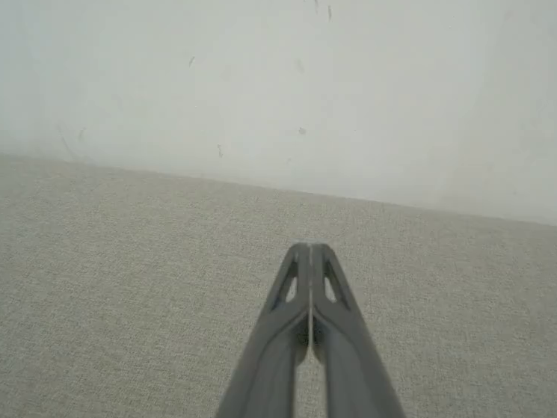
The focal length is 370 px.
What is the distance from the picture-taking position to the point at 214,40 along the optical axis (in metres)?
0.480

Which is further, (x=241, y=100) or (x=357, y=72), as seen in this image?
(x=241, y=100)

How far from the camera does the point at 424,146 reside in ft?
1.624

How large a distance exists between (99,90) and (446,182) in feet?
1.721

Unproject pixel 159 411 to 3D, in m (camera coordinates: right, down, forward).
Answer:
(-0.069, 0.118, 0.221)

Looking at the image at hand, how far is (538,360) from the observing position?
0.254m

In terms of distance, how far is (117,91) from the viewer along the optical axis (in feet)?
1.821

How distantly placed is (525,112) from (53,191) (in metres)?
0.572

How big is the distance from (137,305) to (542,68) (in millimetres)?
496

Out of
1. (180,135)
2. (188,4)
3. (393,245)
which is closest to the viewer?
(393,245)

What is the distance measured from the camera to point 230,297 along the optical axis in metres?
0.292

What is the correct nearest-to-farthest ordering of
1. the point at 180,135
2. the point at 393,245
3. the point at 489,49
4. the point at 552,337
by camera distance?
the point at 552,337 < the point at 393,245 < the point at 489,49 < the point at 180,135

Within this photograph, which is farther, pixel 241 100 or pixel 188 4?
pixel 241 100

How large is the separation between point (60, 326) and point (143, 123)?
376mm

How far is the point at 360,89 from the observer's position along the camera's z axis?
0.471 meters

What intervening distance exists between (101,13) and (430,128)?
458mm

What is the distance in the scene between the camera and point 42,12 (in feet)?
1.678

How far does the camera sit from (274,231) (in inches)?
14.77

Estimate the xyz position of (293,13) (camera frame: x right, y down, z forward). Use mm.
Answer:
(17, -234, 440)

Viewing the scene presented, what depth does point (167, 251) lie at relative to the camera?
33.8cm

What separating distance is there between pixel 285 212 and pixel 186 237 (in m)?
0.108

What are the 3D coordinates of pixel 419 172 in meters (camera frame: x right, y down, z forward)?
(0.203, -0.052, 0.517)
